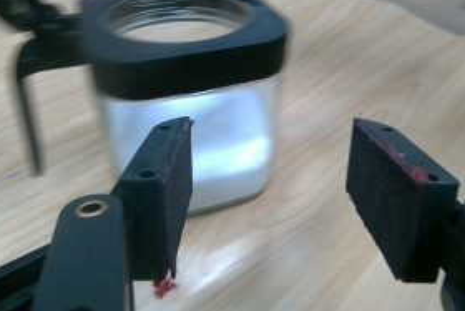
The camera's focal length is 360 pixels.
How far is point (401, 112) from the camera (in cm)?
23.0
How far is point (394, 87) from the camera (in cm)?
25.4
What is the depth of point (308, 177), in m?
0.18
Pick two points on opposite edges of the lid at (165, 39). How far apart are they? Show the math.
Actual size ≈ 6.9 cm
Edge pixels: (82, 48), (286, 27)
Apparent size = √((286 − 82)² + (48 − 27)²) = 205 px
